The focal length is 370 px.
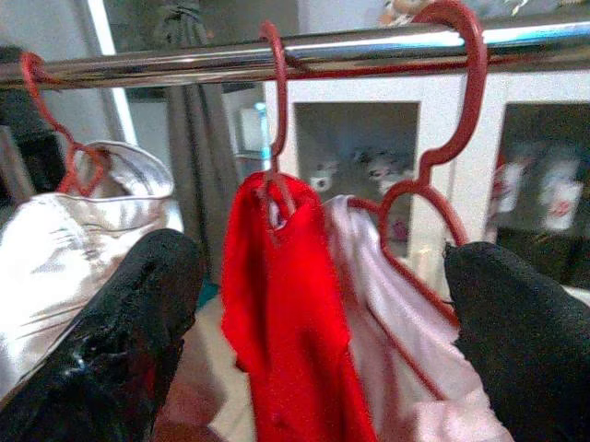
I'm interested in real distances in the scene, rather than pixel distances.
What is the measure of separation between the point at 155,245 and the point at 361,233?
0.192 metres

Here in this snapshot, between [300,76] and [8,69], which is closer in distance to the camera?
[300,76]

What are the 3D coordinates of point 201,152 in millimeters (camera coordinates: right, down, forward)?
(-293, -202, 1154)

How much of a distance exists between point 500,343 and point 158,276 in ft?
0.243

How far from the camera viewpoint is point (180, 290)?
0.086m

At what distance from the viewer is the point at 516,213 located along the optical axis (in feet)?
2.247

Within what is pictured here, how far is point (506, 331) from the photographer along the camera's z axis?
7.8 cm

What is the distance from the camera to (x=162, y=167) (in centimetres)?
37.7

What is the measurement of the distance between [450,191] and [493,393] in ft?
1.988

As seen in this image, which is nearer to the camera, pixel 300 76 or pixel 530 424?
pixel 530 424

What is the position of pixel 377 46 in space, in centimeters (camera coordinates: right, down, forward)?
(3.6, -7.5, 16.3)

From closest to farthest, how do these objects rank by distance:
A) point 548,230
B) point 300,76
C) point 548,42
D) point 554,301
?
1. point 554,301
2. point 548,42
3. point 300,76
4. point 548,230

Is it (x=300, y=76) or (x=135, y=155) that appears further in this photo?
(x=135, y=155)

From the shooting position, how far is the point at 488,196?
2.033ft

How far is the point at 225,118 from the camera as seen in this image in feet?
3.740

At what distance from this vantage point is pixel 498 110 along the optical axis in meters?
0.560

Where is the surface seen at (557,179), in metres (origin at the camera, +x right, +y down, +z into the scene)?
(0.477, -0.070, 0.677)

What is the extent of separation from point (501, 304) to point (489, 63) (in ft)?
0.365

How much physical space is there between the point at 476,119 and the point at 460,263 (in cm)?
7.3

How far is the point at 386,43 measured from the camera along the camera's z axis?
0.530 ft

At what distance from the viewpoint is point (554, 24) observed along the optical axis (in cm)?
13.6

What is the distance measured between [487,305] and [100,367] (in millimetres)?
79

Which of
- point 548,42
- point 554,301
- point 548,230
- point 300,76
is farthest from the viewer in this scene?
point 548,230
